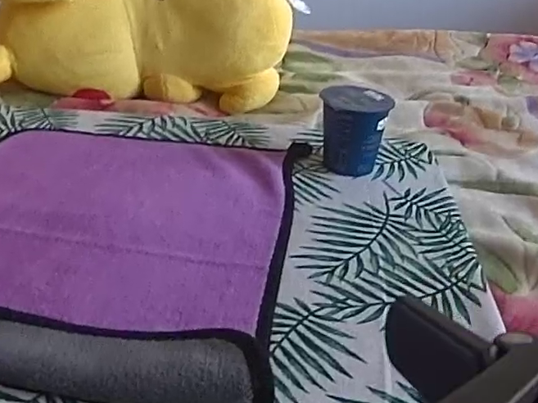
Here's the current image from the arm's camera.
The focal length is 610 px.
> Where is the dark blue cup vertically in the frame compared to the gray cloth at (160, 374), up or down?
up
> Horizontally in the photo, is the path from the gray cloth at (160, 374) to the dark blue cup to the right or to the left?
right
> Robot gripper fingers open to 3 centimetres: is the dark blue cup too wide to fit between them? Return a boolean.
true
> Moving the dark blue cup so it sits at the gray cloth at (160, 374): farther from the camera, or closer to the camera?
closer
